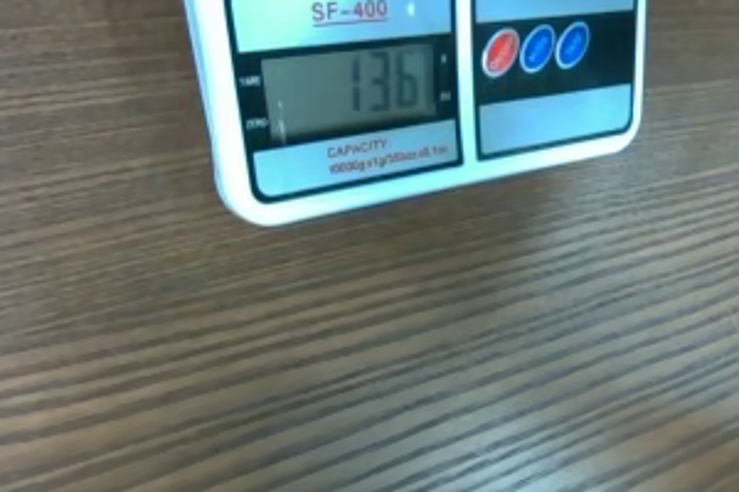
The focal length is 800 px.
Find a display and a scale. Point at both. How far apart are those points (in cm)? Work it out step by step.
Display: pixel (338, 92), depth ≈ 21.2 cm
Scale: pixel (419, 25), depth ≈ 22.0 cm
Offset in the image plane ≈ 3.0 cm
Depth offset = 22.0 - 21.2 = 0.8 cm
Total distance = √(offset in the image plane² + depth offset²) = √(3.0² + 0.8²) = 3.1 cm
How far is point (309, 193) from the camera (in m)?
0.22
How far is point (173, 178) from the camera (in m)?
0.21
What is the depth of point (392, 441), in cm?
26.7
